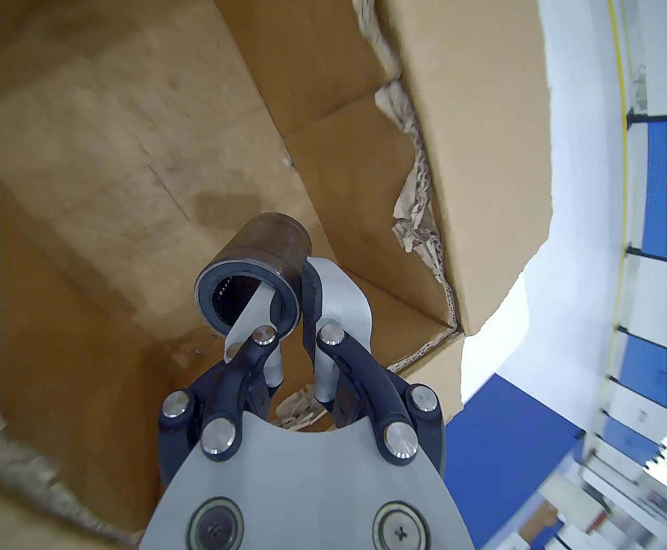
Depth to point x=376, y=274, please. No need to be exact.

Approximately 21 centimetres.

Which one's nearer, point x=356, y=58 or point x=328, y=120?

Point x=356, y=58.

what is distance of point x=505, y=341 to the camera
No need to be exact.

Approximately 52 centimetres.

